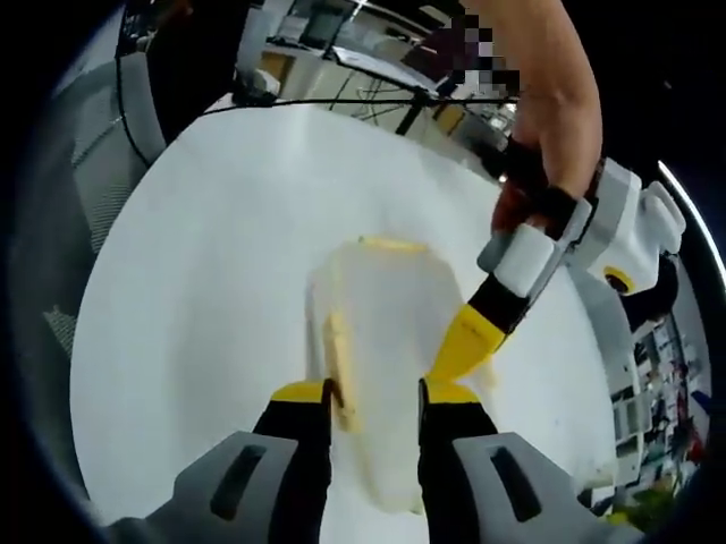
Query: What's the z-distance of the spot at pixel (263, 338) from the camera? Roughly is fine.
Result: I'd estimate 166 millimeters.
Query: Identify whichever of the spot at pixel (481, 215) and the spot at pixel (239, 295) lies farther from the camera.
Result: The spot at pixel (481, 215) is deeper.
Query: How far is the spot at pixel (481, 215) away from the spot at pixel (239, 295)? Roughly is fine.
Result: That's roughly 489 millimeters.
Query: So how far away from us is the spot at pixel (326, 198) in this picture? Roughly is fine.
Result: I'd say 282 millimeters.
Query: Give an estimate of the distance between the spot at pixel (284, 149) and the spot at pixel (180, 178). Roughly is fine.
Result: It's about 162 millimeters.
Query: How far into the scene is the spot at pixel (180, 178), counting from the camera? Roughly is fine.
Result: I'd estimate 198 millimeters.
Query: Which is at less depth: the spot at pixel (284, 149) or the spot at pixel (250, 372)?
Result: The spot at pixel (250, 372) is nearer the lens.
